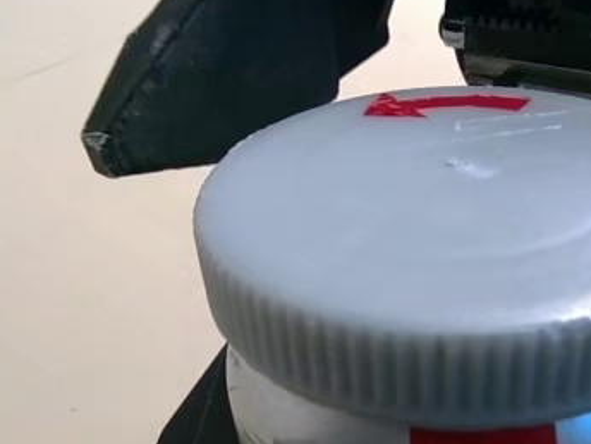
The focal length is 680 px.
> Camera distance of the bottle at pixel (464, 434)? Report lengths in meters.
~0.061 m
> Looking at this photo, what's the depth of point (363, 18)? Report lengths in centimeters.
~16.0 cm
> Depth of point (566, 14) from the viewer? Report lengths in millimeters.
~144 mm
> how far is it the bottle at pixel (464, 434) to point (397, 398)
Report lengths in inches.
~0.3 in
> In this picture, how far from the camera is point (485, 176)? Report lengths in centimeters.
~7.4 cm
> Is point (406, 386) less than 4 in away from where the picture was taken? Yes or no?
yes
